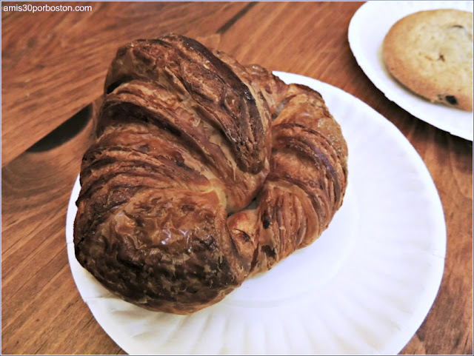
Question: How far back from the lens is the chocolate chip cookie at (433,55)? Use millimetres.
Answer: Around 337 millimetres.

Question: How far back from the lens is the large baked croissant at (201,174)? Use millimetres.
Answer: Around 226 millimetres.

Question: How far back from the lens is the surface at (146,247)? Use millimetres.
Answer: Around 204 millimetres.

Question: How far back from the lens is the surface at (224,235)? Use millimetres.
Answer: Around 210 millimetres.

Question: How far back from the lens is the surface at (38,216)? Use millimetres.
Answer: Around 280 millimetres.

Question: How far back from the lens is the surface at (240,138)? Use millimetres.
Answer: Around 224 millimetres.

